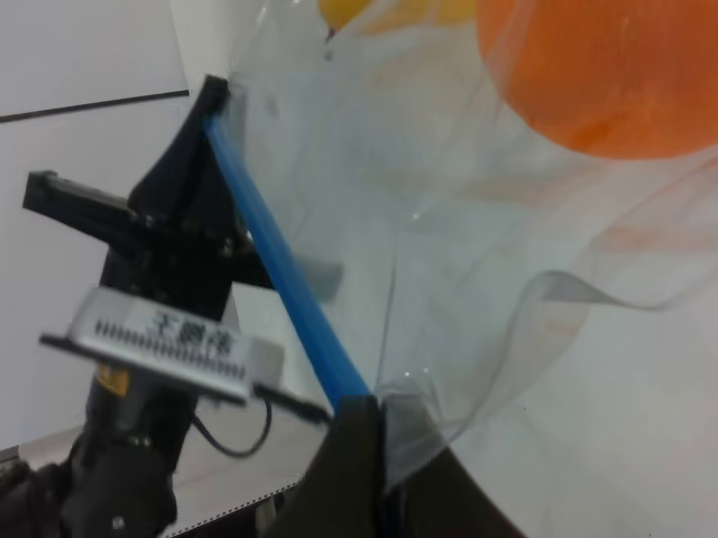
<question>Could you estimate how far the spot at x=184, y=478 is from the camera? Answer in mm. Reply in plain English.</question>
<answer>Along the camera's viewing axis, the spot at x=184, y=478 is 1476 millimeters out.</answer>
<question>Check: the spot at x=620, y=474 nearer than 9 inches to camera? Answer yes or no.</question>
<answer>no</answer>
